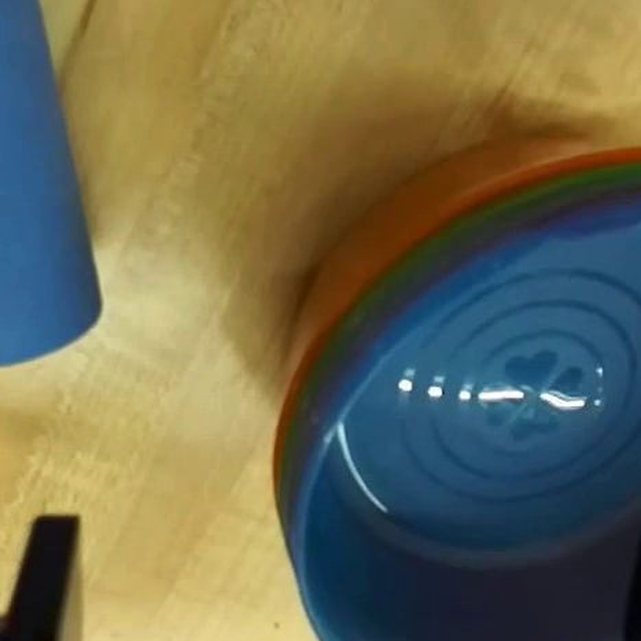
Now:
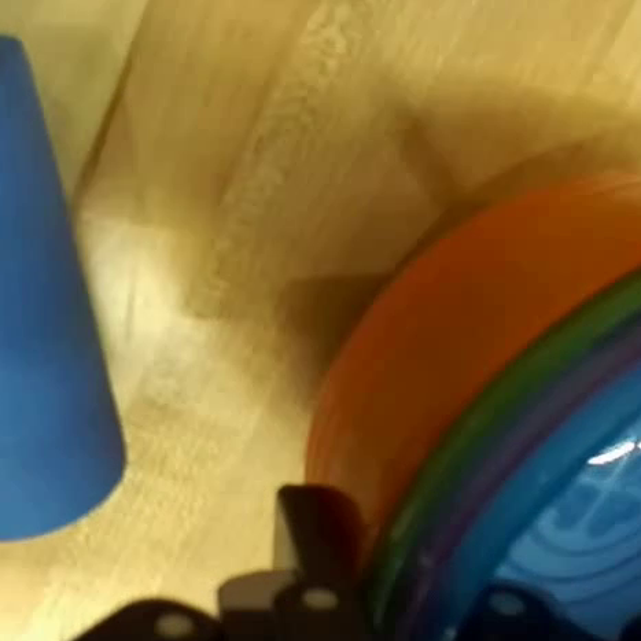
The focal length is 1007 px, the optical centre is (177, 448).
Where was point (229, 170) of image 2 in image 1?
[206, 45]
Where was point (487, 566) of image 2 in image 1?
moved
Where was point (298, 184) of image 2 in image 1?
[269, 62]
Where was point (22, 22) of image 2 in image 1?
out of view
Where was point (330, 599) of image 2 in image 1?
on the gripper
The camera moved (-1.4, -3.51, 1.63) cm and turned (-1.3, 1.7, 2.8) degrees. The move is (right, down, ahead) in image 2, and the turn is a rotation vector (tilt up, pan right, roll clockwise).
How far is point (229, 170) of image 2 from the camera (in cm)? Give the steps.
In image 1: (206, 45)
Lens distortion: small
Corrected for the turn = (206, 45) rotated by (1.3, -1.7, -2.8) degrees = (156, 18)
Shift in y = 18 - 170 = -152 px
Pixels from centre = 18 - 448 = -430 px
Depth = (focal length × move down - pixels from centre × move ahead) / shift = (1007 × (-3.51) - (-430) × 1.63) / (-152) = (-3534.57 - (-700.9)) / (-152) = -2833.67 / (-152) = 18.6 cm
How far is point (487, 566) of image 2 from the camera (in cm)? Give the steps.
In image 1: it moved, so can't triangulate
Depth ≈ 12.3 cm
